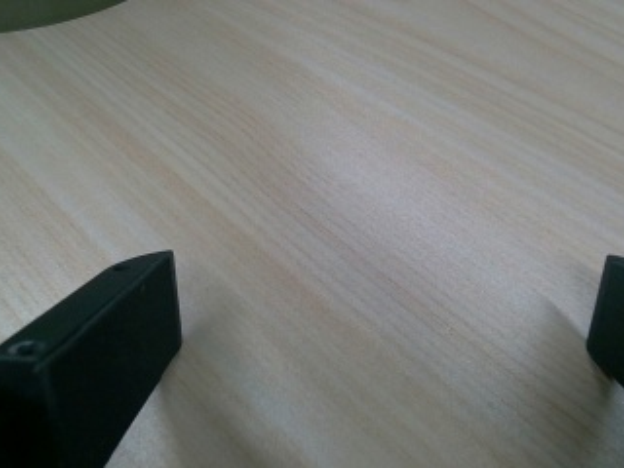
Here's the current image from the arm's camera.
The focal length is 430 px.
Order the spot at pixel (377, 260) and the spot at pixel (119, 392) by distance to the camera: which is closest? spot at pixel (119, 392)
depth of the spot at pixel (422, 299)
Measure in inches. 4.0
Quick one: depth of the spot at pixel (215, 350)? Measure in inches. 3.9
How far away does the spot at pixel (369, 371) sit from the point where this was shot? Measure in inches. 3.7
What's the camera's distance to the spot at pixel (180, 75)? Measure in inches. 5.5
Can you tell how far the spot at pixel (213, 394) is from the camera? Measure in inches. 3.7
